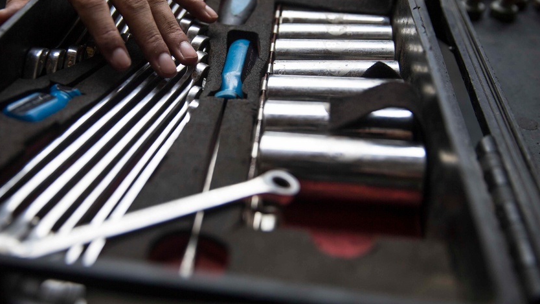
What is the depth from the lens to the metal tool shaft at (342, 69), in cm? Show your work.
Edge pixels: (271, 68), (399, 68)
True size across the line of sight ≈ 8.4 cm
Size in the image = 399 − 271 = 128 px
Focal length ≈ 660 px
Depth = focal length × true size / size in the image = 660 × 8.4 / 128 = 43.3 cm
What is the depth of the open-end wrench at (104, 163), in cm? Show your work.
Edge pixels: (29, 235), (204, 78)
True size across the line of sight ≈ 13.6 cm
Size in the image = √((204 − 29)² + (235 − 78)²) = 235 px
Depth = focal length × true size / size in the image = 660 × 13.6 / 235 = 38.2 cm
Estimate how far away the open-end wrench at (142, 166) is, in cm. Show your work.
Edge pixels: (199, 87), (78, 260)
True size across the line of sight ≈ 11.6 cm
Size in the image = √((199 − 78)² + (260 − 87)²) = 211 px
Depth = focal length × true size / size in the image = 660 × 11.6 / 211 = 36.3 cm
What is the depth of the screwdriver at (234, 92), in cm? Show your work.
Edge pixels: (244, 39), (184, 276)
True size across the line of sight ≈ 15.5 cm
Size in the image = √((244 − 184)² + (276 − 39)²) = 244 px
Depth = focal length × true size / size in the image = 660 × 15.5 / 244 = 41.9 cm
